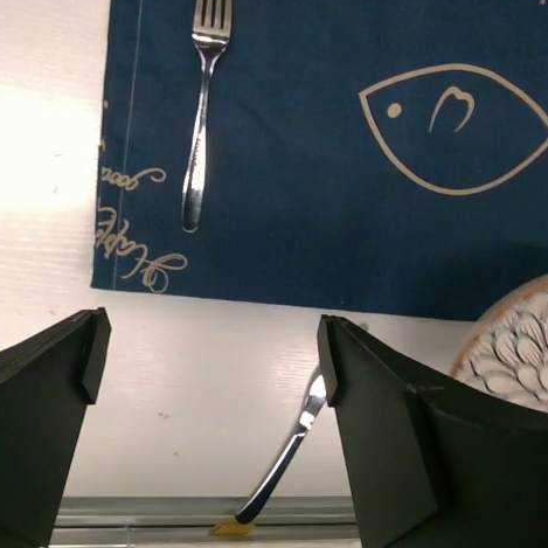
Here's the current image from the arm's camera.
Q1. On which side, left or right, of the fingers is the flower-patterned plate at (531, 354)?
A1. right

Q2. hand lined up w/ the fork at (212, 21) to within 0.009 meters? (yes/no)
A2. No.

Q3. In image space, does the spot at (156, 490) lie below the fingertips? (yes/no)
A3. Yes.

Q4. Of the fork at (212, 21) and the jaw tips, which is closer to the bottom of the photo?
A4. The jaw tips.

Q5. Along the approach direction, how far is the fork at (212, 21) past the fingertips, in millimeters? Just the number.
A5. 278

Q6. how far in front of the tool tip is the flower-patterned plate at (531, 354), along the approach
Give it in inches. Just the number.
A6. 3.2

